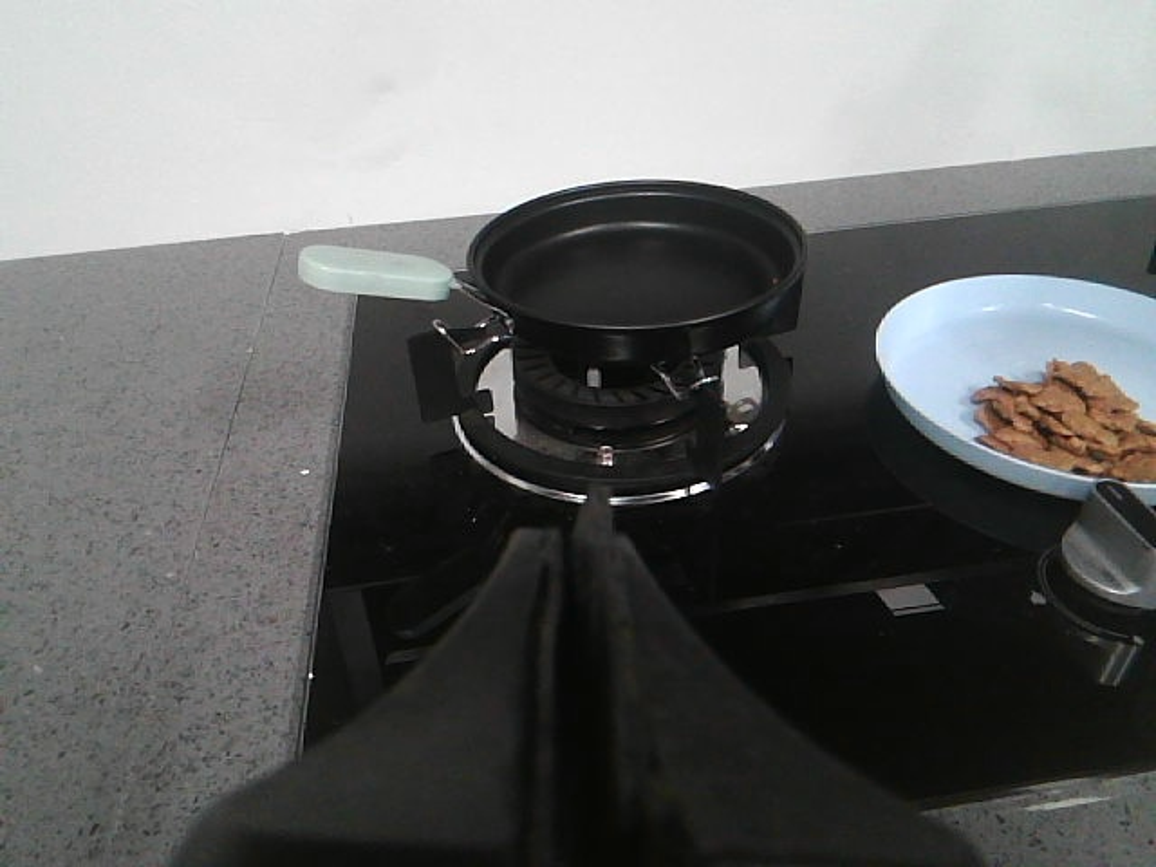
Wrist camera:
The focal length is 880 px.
**Question:** Is the strip of image to the left of the pale-green handle narrower than the strip to its right?
**Answer:** Yes.

**Question:** Compared with panning left, does panning the camera right carry more or less chance of the pale-green handle blocking the middle of the view?
**Answer:** Less.

